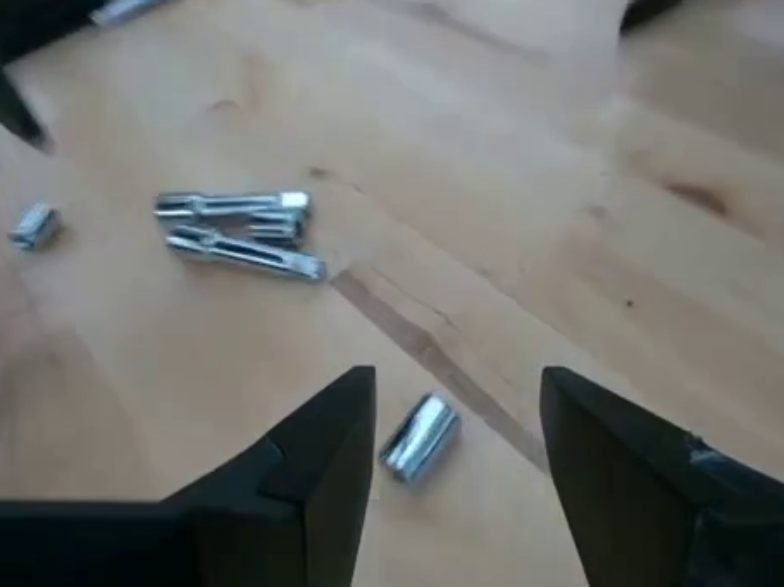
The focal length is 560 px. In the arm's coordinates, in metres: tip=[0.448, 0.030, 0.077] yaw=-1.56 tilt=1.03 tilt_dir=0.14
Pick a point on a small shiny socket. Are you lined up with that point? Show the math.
Small shiny socket: at (419, 441)
Going straight down, the gripper lands at: (496, 503)
Gap right in the picture ≈ -0.022 m
Gap up in the picture ≈ 0.016 m
Picture right, in the arm's axes = (cos(yaw), sin(yaw)) = (cos(-1.56), sin(-1.56)) = (0.011, -1.000)
Picture up, in the arm's axes = (-sin(yaw), cos(yaw)) = (1.000, 0.011)
Move = gap right * picture right + gap up * picture up = -0.022 * (0.011, -1.000) + 0.016 * (1.000, 0.011) = (0.016, 0.022) m
New position = tip + move = (0.448, 0.030) + (0.016, 0.022) = (0.464, 0.052) m
Distance to move = sqrt(0.016^2 + 0.022^2) = 0.027 m
Lined up (within 0.02 m)? 0.027 >= 0.02, so no
